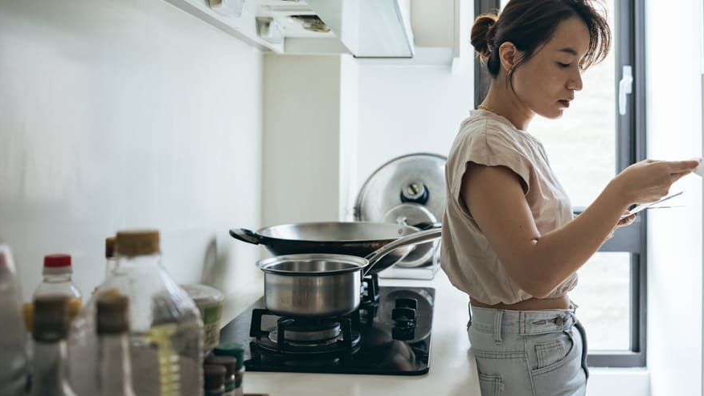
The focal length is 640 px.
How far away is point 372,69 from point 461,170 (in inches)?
61.6

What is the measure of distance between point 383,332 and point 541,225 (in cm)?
38

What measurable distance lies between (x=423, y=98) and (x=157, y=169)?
153cm

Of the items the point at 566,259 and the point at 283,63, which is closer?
the point at 566,259

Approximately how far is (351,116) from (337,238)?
714 mm

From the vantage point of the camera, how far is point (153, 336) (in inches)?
21.1

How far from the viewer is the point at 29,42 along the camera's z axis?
80 centimetres

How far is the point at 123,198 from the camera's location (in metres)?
1.07

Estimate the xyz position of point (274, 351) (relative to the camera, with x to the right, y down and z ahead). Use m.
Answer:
(-0.13, 0.27, 1.16)

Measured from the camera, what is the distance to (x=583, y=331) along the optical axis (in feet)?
4.20

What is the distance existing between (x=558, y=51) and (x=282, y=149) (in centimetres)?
100

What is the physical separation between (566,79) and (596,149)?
4.82ft

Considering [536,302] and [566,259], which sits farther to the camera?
[536,302]

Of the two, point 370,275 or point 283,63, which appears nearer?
point 370,275

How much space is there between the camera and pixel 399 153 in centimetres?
258

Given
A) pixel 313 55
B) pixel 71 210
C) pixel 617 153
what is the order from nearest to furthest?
pixel 71 210 < pixel 313 55 < pixel 617 153

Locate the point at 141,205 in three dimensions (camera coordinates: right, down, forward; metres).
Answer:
(-0.36, 0.01, 1.15)

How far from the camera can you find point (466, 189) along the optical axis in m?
1.11

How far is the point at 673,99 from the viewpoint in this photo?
215 cm

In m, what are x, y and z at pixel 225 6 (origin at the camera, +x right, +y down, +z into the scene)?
(-0.25, -0.37, 1.27)

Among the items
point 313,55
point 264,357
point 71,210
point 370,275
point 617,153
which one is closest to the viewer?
point 71,210

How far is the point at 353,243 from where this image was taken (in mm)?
1361

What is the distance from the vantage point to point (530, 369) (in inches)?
46.1
